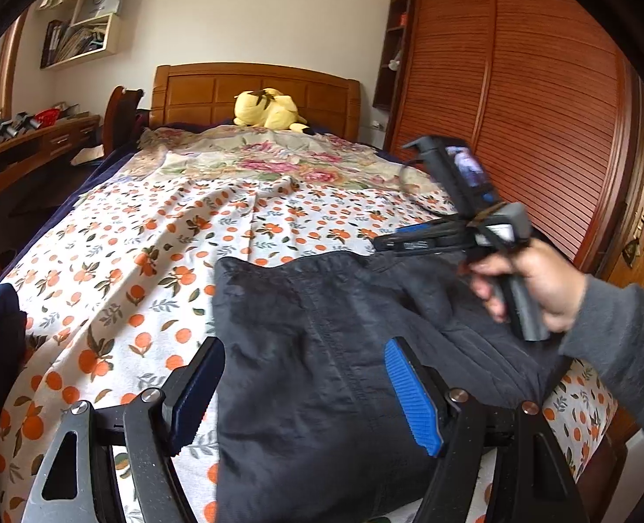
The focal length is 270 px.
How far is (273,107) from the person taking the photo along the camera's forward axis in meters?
1.389

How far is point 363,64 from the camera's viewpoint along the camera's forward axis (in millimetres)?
1672

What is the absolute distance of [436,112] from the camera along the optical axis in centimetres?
124.2

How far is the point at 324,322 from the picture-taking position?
0.266m

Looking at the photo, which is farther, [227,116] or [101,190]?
[227,116]

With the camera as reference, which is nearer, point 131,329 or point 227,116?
point 131,329

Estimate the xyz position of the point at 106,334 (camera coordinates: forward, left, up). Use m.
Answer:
(0.218, 0.236, -0.079)

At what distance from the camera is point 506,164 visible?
89.7 centimetres

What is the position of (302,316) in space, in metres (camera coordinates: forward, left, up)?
(0.266, 0.019, -0.055)

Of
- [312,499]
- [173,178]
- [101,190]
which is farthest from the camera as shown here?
[173,178]

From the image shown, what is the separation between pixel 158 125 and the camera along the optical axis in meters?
1.323

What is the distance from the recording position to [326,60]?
158.5 centimetres

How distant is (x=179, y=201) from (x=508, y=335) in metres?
0.657

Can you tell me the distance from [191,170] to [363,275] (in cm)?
70.7

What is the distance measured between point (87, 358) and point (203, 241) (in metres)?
0.270

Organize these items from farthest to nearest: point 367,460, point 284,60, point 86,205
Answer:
1. point 284,60
2. point 86,205
3. point 367,460

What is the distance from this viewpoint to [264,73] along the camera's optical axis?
1452 millimetres

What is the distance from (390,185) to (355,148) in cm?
72.6

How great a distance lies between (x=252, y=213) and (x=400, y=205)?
1.464ft

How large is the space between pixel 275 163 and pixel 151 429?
1.041 m

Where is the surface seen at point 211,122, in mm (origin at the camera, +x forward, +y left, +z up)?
(1454, 684, 895)

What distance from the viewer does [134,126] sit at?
1.036 m
